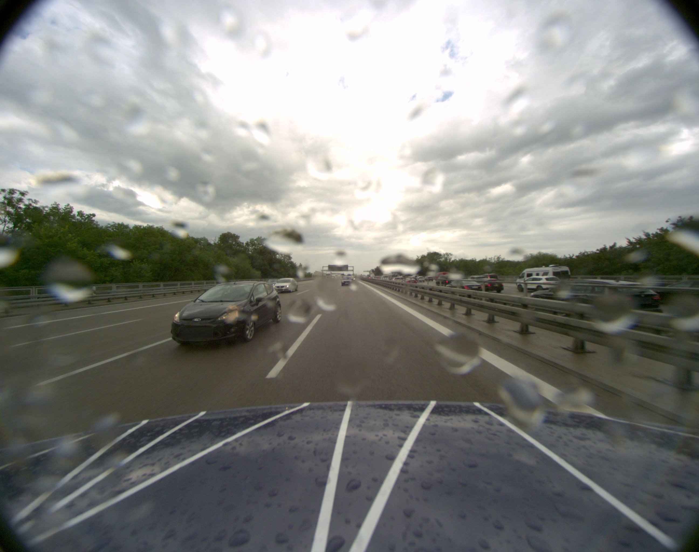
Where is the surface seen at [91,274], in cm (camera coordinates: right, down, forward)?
(-2303, -35, 2181)

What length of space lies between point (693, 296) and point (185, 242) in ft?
130

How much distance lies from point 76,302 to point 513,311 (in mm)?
26388

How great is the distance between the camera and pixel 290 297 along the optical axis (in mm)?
19310

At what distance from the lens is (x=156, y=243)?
3270cm

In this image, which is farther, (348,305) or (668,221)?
(668,221)

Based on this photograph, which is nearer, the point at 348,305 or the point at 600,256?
the point at 348,305

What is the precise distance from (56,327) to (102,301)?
1183cm

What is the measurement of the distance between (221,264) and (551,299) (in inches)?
1584

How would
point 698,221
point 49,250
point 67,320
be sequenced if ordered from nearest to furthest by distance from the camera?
point 67,320, point 49,250, point 698,221

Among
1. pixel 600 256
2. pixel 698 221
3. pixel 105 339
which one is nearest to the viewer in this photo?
pixel 105 339

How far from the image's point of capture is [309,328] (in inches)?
307

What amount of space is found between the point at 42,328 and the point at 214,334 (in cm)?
956

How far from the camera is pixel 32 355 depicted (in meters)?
5.79

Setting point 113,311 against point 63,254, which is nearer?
point 113,311

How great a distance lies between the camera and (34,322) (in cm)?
1065

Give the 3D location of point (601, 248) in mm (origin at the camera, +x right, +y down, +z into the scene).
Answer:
(46195, -5621, 45173)

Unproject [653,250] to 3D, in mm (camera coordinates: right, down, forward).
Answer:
(41521, -3844, 33664)

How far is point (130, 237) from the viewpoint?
108 feet

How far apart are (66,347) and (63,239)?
75.9 feet

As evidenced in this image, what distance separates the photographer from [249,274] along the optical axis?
2401 inches

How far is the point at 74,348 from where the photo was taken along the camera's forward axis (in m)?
6.25

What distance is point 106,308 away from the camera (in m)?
15.4
